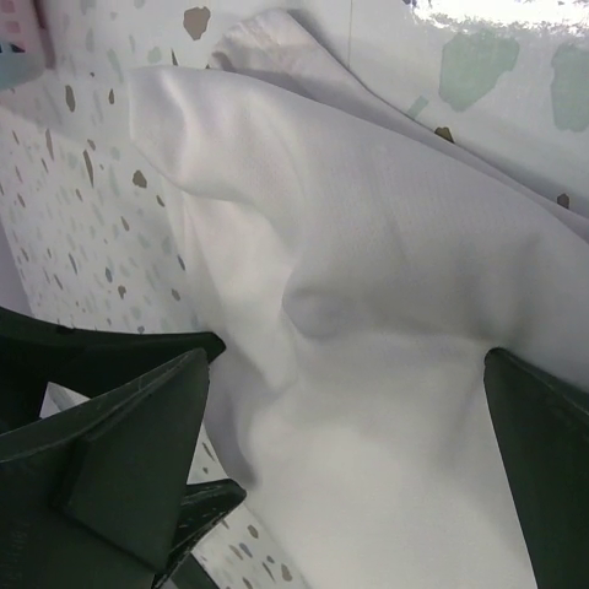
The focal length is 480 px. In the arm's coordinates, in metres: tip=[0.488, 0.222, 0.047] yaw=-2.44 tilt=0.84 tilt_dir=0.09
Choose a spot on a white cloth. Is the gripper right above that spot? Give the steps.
White cloth: pixel (361, 257)
Spot straight below the gripper: (391, 334)
Error right in the picture ≈ -0.008 m
Error up in the picture ≈ 0.028 m
Picture right, in the arm's axes = (cos(yaw), sin(yaw)) = (cos(-2.44), sin(-2.44)) = (-0.764, -0.645)
Picture up, in the arm's axes = (-sin(yaw), cos(yaw)) = (0.645, -0.764)
Move = error right × picture right + error up × picture up = -0.008 × (-0.764, -0.645) + 0.028 × (0.645, -0.764) = (0.024, -0.016) m
New position = tip + move = (0.488, 0.222) + (0.024, -0.016) = (0.512, 0.206) m
Length of the move = √(0.024² + (-0.016)²) = 0.029 m
Lined up (within 0.02 m)? 0.029 ≥ 0.02, so no
